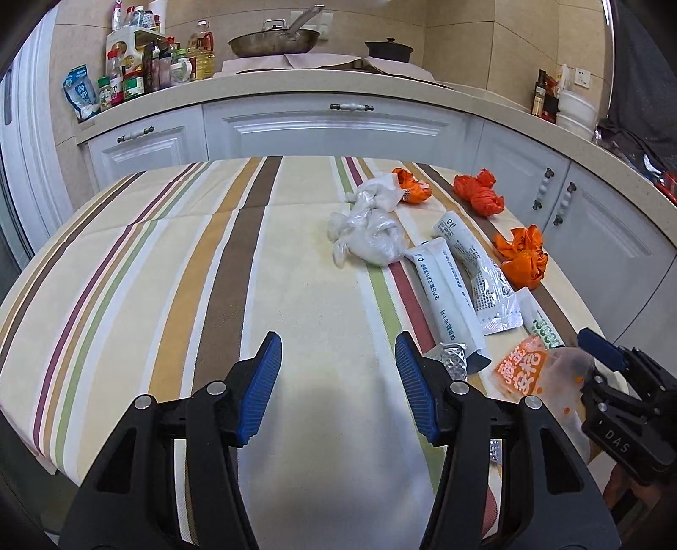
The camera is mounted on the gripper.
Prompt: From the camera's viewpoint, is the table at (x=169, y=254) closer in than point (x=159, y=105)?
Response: yes

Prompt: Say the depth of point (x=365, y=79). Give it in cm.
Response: 53.6

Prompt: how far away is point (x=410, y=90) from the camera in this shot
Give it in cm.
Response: 57.4

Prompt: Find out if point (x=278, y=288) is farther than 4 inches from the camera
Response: yes

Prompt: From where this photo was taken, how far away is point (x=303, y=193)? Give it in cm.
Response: 31.8

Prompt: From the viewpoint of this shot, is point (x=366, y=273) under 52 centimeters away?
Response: yes

